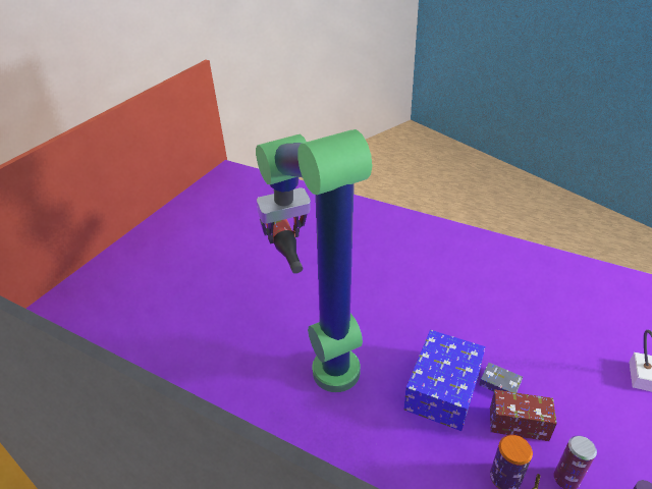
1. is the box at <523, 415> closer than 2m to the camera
Yep.
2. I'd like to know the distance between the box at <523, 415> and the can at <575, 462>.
~0.15m.
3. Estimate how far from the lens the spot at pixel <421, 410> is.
~1.24m.
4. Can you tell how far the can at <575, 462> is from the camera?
~1.04m.
